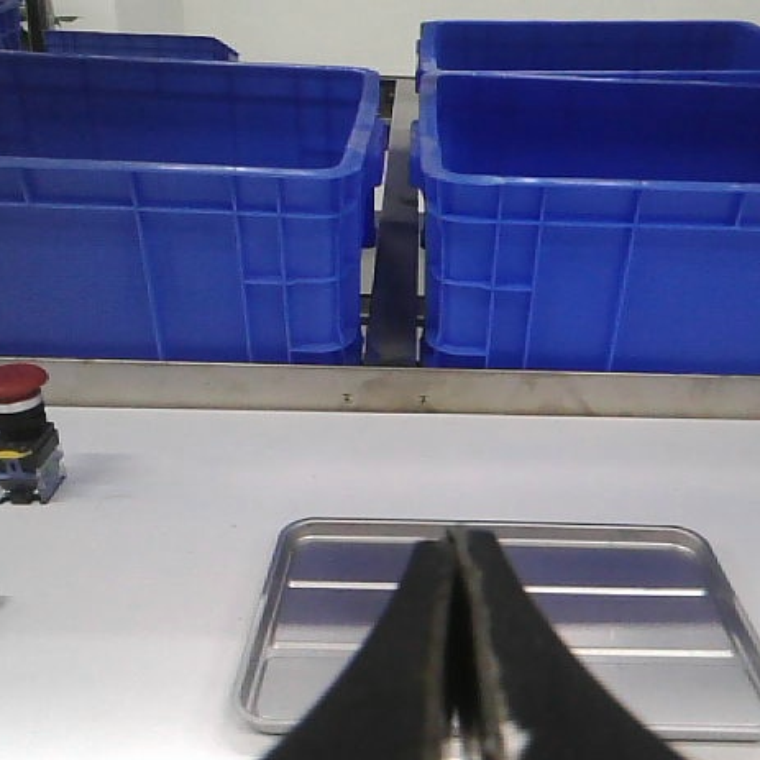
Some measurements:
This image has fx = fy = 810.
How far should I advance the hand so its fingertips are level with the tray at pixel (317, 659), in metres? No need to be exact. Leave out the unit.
0.20
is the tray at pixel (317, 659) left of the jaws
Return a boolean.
True
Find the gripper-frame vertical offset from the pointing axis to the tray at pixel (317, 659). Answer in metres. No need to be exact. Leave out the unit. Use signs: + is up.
-0.18
